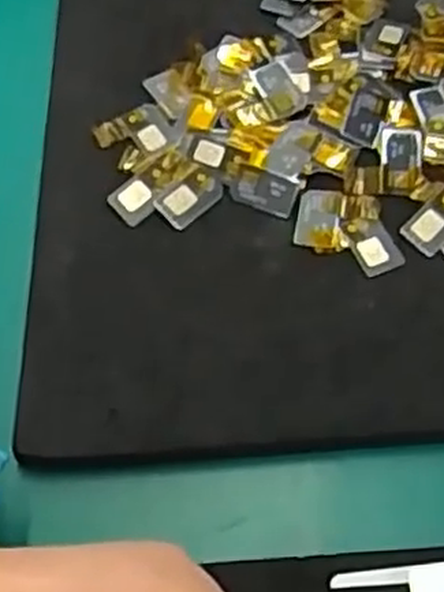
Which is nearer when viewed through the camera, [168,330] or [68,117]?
[168,330]

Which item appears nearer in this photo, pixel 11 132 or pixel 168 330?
pixel 168 330

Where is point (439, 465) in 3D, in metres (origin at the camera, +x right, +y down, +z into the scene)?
(0.073, 0.057, 0.297)

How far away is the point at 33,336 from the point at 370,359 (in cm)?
11.7

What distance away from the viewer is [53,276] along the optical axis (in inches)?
12.73

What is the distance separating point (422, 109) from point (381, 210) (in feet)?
0.157

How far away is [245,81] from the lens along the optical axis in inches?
14.05

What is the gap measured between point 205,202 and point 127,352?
0.069 meters

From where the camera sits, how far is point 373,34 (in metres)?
0.372

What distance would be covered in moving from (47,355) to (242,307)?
0.227 ft

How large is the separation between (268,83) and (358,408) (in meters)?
0.139

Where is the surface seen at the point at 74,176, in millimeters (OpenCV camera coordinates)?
(-57, -46, 344)

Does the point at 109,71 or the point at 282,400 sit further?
the point at 109,71

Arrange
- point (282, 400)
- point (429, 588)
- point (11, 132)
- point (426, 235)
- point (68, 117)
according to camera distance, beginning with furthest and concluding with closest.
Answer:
point (11, 132) > point (68, 117) > point (426, 235) > point (282, 400) > point (429, 588)

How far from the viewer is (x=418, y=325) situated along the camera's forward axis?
30.4cm

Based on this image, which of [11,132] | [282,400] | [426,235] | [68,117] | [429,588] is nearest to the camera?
[429,588]

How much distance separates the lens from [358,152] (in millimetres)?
340

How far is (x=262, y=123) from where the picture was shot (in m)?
0.346

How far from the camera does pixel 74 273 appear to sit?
0.323 m

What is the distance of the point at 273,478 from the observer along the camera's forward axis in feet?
0.981

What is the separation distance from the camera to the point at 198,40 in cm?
37.2

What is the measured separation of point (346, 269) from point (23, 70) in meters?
0.370

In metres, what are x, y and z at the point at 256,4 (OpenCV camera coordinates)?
(0.015, -0.128, 0.385)
